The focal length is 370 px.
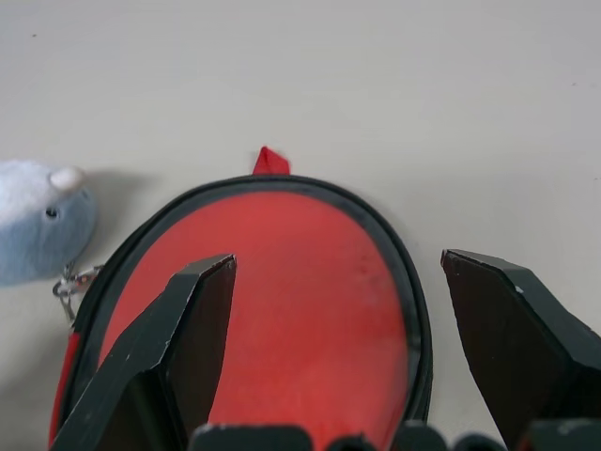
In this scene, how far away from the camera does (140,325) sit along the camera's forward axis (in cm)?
6.5

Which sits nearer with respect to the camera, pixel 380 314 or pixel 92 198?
pixel 380 314

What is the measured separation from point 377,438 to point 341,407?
1.8 cm

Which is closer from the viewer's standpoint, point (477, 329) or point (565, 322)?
point (565, 322)

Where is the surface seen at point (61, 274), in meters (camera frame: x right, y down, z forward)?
(-0.139, 0.029, 0.217)

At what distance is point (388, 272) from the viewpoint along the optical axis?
0.621 feet

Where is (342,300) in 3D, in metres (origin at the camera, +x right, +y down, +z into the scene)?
(0.023, 0.037, 0.184)

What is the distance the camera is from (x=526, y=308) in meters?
0.068

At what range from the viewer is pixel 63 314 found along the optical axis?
206 millimetres

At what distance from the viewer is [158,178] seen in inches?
10.01

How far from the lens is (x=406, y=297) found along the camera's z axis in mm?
183

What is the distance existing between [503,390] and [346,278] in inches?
4.60

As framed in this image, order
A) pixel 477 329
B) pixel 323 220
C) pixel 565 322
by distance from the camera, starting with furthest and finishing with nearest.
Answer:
pixel 323 220, pixel 477 329, pixel 565 322

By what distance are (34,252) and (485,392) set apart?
21.4 centimetres

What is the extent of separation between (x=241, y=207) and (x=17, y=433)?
0.157 meters

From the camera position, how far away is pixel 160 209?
0.227m

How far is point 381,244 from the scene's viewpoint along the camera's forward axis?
0.197 meters
